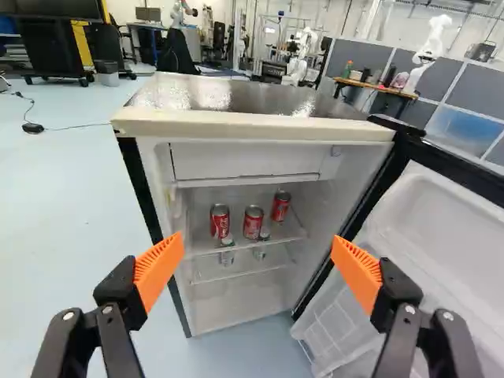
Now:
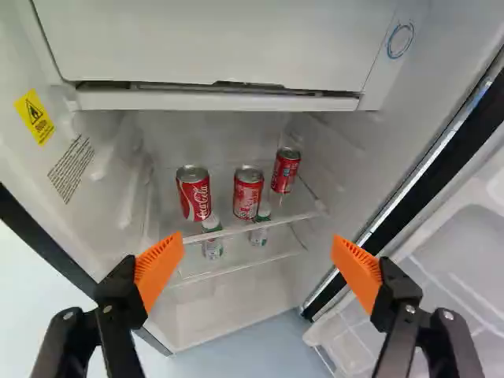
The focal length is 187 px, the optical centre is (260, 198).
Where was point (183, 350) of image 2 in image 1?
[199, 335]
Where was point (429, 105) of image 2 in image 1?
[354, 183]
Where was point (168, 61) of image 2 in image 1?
[219, 170]
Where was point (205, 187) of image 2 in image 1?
[226, 218]
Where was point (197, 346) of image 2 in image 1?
[210, 332]
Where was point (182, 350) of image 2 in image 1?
[199, 335]
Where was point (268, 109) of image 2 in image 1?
[265, 183]
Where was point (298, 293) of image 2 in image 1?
[290, 297]
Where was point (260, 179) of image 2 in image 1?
[261, 215]
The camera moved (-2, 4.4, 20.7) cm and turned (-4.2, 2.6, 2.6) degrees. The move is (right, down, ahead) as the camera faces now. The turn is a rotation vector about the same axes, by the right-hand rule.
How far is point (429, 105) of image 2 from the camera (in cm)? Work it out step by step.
Match in image 1: (354, 183)
Lens distortion: small
Corrected for the turn = (354, 183) rotated by (4.2, -2.6, -2.6) degrees = (343, 166)
Disparity in x = 343 − 429 = -86 px
Pixels from centre = 343 − 260 = 83 px
Depth = (focal length × move right − pixels from centre × move ahead) ÷ disparity = (187 × (-2) − 83 × 20.7) ÷ (-86) = (-374 − 1718.1) ÷ (-86) = -2092.1 ÷ (-86) = 24.3 cm
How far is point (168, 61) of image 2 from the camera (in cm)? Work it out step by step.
Match in image 1: (219, 170)
Lens distortion: small
Corrected for the turn = (219, 170) rotated by (4.2, -2.6, -2.6) degrees = (208, 158)
Disparity in y = 158 − 61 = 97 px
Pixels from centre = 158 − 198 = -40 px
Depth = (focal length × move down − pixels from centre × move ahead) ÷ disparity = (187 × 4.4 − (-40) × 20.7) ÷ 97 = (822.8 − (-828)) ÷ 97 = 1650.8 ÷ 97 = 17.0 cm
